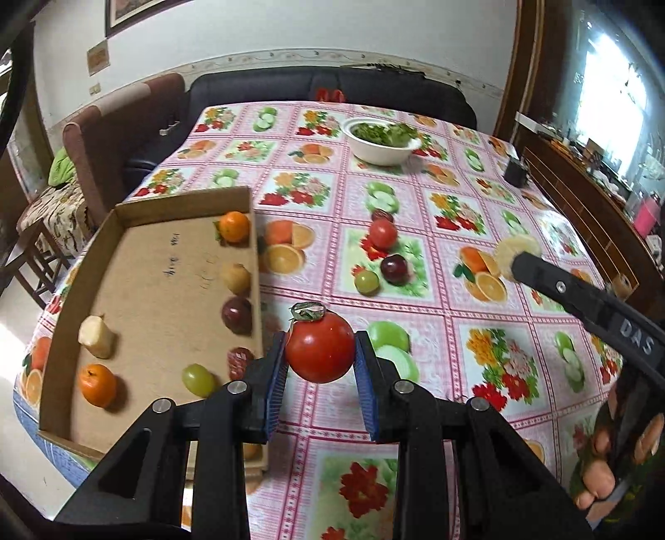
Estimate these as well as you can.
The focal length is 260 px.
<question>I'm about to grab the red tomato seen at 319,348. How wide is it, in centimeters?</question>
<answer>Around 2.9 centimeters, I'd say.</answer>
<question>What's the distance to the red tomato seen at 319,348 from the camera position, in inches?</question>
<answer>Around 3.9 inches.</answer>
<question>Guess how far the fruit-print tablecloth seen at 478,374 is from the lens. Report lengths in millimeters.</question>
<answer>The camera is 187 millimeters from the fruit-print tablecloth seen at 478,374.</answer>
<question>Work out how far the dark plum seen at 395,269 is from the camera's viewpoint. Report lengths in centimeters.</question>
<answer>The camera is 24.4 centimeters from the dark plum seen at 395,269.</answer>
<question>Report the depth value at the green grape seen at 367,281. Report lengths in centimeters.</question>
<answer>Around 23.8 centimeters.</answer>
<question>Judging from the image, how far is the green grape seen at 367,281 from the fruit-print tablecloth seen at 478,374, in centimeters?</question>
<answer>It's about 14.0 centimeters.</answer>
